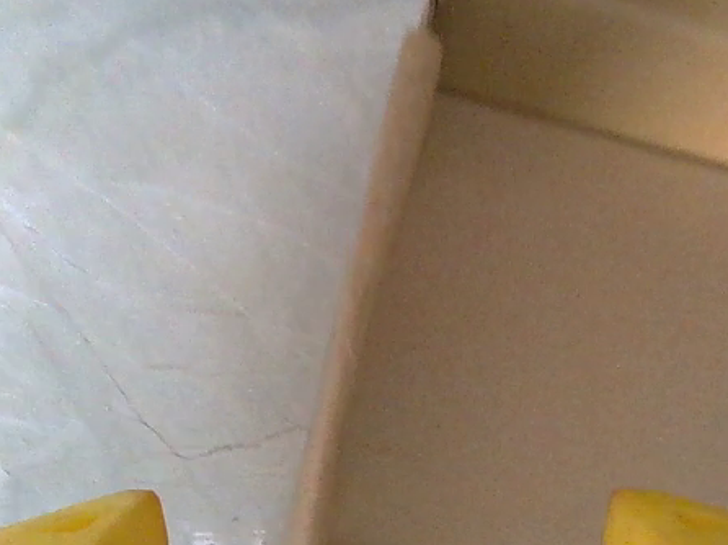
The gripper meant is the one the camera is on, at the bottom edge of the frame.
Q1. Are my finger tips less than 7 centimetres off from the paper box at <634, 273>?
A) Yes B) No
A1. B

